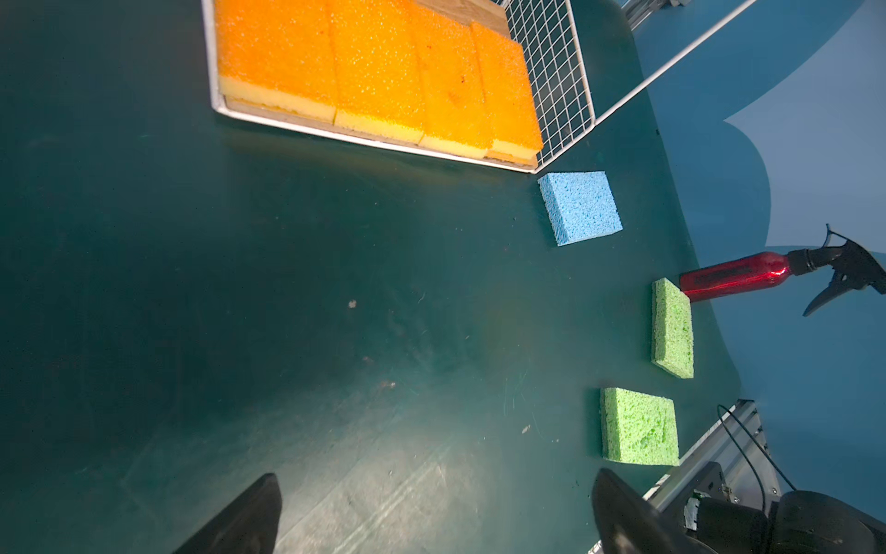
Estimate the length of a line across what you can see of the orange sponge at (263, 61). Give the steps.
Physical size ≈ 6.8 cm
Opposite edges: (218, 61), (332, 61)
Size in the image = 332 - 218 = 114 px
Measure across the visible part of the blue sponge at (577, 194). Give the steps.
Physical size ≈ 7.6 cm
Opposite edges: (570, 172), (590, 237)
Size in the image = √((590 - 570)² + (237 - 172)²) = 68 px
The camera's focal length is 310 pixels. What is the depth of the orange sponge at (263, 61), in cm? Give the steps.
Depth = focal length · physical size / size in the image = 310 · 6.8 / 114 = 18.5 cm
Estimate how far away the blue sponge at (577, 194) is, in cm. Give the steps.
Depth = focal length · physical size / size in the image = 310 · 7.6 / 68 = 34.6 cm
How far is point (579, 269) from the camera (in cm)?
37.0
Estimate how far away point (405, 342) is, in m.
0.241
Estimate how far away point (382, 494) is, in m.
0.213
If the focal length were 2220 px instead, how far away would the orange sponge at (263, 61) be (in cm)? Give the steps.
Depth = focal length · physical size / size in the image = 2220 · 6.8 / 114 = 132.4 cm
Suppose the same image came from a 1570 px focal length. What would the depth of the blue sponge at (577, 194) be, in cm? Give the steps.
Depth = focal length · physical size / size in the image = 1570 · 7.6 / 68 = 175.5 cm
